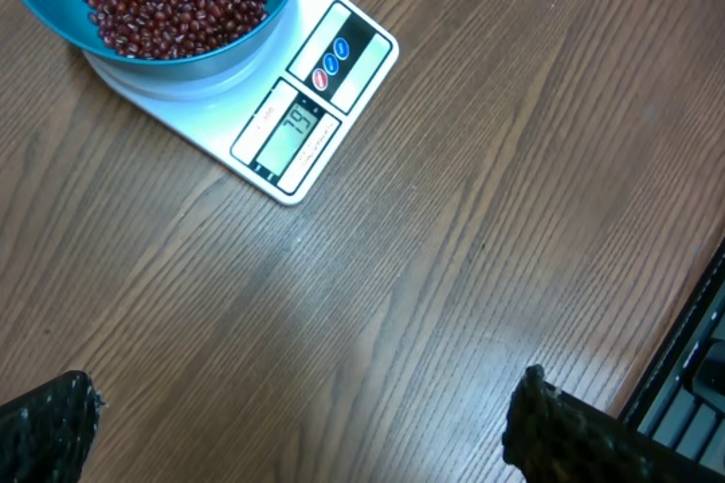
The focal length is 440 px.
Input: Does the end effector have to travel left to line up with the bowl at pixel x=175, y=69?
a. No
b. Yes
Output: b. Yes
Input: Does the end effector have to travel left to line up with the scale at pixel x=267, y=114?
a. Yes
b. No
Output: a. Yes
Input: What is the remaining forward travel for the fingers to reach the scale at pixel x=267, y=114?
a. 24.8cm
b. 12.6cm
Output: a. 24.8cm
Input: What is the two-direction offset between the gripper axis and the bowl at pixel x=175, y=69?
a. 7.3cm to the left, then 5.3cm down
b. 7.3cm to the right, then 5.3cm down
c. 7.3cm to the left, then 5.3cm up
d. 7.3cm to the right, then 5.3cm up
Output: c. 7.3cm to the left, then 5.3cm up
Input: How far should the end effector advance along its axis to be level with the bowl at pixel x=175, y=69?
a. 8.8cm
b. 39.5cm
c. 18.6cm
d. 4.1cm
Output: c. 18.6cm
